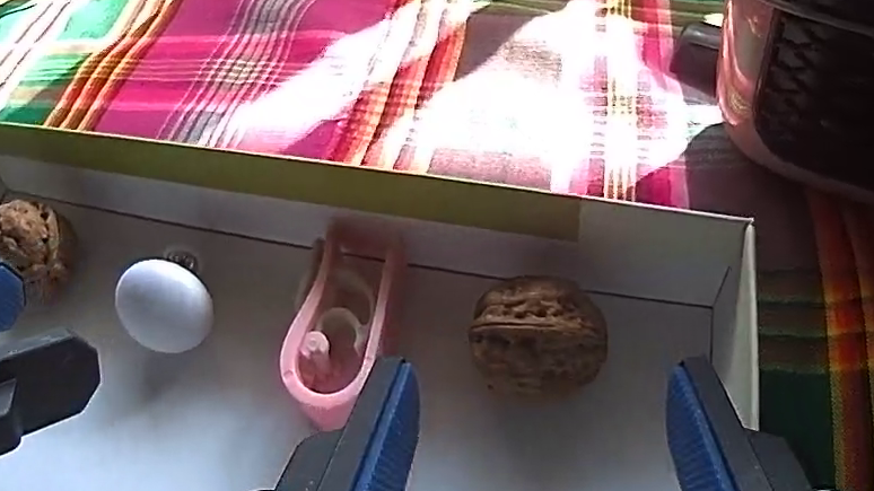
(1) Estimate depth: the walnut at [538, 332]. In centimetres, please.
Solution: 14.0 cm
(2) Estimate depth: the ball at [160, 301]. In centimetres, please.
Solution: 14.6 cm
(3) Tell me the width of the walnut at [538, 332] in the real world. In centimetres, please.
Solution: 2.9 cm
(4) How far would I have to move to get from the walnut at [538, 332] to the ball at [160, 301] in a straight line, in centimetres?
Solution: 8.9 cm
